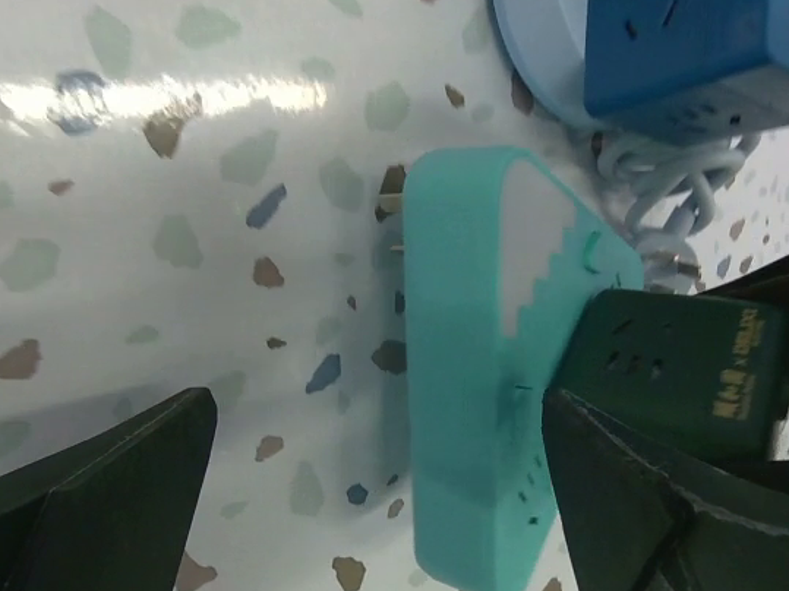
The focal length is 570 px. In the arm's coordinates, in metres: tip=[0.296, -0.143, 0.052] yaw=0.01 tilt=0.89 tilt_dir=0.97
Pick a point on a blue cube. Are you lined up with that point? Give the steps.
Blue cube: at (715, 43)
Where the gripper would land if lowered vertically: (300, 362)
Offset right in the image ≈ 0.083 m
Offset up in the image ≈ 0.094 m
Image right, in the arm's axes = (cos(yaw), sin(yaw)) = (cos(0.01), sin(0.01)) = (1.000, 0.010)
Image up, in the arm's axes = (-sin(yaw), cos(yaw)) = (-0.010, 1.000)
Move = offset right · image right + offset up · image up = 0.083 · (1.000, 0.010) + 0.094 · (-0.010, 1.000) = (0.082, 0.095) m
Goal = tip + move = (0.296, -0.143) + (0.082, 0.095) = (0.378, -0.048) m
Length of the move = √(0.082² + 0.095²) = 0.125 m
Lined up (within 0.02 m)? 0.125 ≥ 0.02, so no
